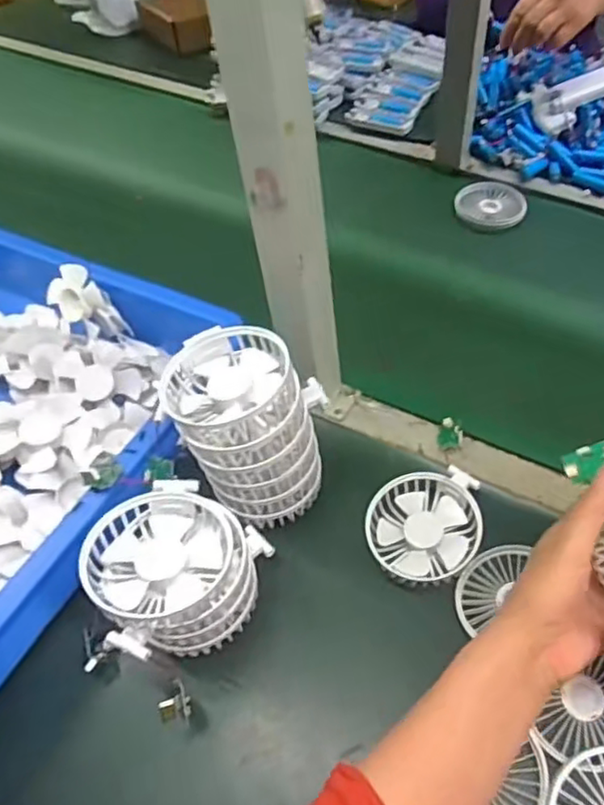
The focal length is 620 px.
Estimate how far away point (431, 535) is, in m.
0.489
